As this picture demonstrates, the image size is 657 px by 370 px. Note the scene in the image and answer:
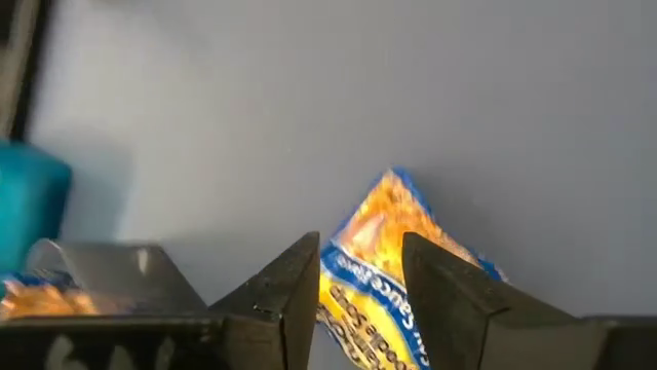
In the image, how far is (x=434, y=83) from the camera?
0.675 feet

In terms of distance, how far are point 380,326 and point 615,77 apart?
17.8cm

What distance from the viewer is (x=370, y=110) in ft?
0.728

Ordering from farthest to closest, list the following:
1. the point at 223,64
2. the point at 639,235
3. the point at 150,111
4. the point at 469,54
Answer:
the point at 150,111 > the point at 223,64 > the point at 469,54 > the point at 639,235

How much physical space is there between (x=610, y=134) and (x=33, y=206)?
0.471 m

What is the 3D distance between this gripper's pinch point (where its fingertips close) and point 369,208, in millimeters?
83

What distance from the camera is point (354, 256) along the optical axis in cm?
18.9

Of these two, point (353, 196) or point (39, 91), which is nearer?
point (353, 196)

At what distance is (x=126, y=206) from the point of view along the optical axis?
31.4 centimetres

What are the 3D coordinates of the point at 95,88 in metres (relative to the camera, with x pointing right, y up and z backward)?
(-0.245, 0.103, -0.342)

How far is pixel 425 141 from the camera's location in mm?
207

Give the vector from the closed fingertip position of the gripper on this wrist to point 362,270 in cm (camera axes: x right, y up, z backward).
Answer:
(0.7, -2.7, -7.6)

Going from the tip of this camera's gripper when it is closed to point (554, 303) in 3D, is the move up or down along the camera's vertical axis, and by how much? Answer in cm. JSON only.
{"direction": "down", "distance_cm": 4.2}

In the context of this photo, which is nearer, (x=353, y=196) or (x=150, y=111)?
(x=353, y=196)

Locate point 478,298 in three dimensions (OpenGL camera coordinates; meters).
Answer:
(0.028, -0.021, -0.064)

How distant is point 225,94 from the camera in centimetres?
27.3

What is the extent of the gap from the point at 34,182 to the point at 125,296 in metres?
0.196

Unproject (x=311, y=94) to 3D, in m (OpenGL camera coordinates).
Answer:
(-0.014, 0.068, -0.240)

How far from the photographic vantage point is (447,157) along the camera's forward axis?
0.659 ft

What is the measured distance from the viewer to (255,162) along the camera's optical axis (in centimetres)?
25.7

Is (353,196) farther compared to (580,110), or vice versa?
(353,196)

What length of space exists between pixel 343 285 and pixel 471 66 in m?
0.149

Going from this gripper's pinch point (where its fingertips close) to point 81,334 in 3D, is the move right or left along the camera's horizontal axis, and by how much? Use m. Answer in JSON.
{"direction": "left", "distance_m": 0.037}

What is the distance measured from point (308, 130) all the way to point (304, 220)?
2.55 inches

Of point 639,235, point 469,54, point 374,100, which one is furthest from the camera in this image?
point 374,100

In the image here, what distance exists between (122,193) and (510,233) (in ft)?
1.082

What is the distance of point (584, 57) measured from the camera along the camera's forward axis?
17.5 centimetres
